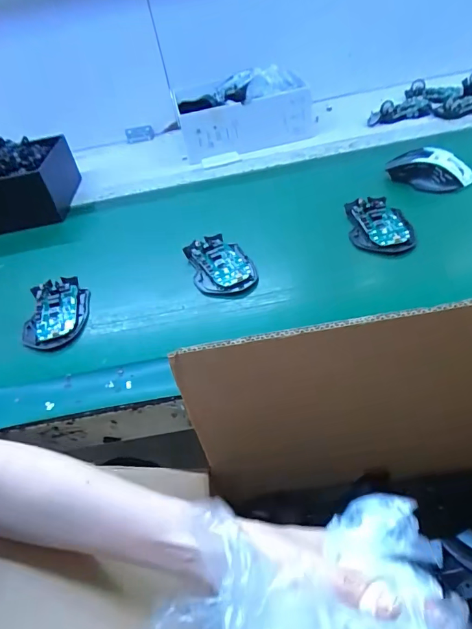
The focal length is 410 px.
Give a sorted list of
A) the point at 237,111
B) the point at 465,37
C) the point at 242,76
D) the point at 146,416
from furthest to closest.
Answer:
1. the point at 465,37
2. the point at 242,76
3. the point at 237,111
4. the point at 146,416

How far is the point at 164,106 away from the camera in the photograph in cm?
93.0

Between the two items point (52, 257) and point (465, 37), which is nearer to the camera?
point (52, 257)

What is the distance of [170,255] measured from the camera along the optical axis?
0.65 meters

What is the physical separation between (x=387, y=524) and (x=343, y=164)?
1.972ft

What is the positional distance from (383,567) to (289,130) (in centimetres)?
75.7

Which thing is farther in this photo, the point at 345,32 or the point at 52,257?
the point at 345,32

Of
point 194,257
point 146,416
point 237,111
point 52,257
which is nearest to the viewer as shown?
point 146,416

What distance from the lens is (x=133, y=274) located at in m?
0.65

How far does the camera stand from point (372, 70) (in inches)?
43.20

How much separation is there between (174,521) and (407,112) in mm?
793

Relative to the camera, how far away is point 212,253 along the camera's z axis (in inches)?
20.87

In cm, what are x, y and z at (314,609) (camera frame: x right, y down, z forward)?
(4.2, 15.7, 21.8)

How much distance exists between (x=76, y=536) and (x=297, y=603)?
16.7 cm

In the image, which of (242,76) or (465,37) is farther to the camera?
(465,37)

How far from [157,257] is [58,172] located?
0.849ft

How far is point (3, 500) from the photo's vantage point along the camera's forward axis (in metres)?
0.30

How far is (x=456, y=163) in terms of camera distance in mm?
558

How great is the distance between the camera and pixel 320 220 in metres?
0.73

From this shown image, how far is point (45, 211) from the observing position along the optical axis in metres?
0.70

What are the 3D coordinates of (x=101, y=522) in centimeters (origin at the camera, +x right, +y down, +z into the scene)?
(-9.6, 14.9, 29.3)

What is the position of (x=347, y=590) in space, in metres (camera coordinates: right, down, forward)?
(0.061, 0.152, 0.226)

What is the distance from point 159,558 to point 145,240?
1.633 feet
